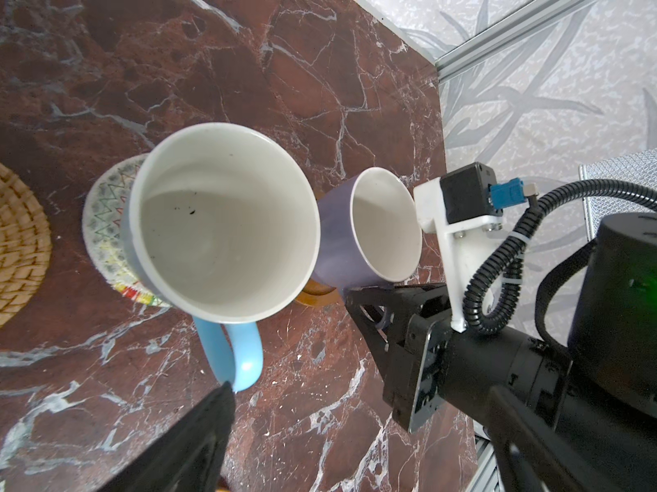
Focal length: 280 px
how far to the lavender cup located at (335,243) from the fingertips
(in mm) 125
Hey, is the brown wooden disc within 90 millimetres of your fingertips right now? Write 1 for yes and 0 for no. 0
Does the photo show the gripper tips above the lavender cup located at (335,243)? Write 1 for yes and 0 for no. 0
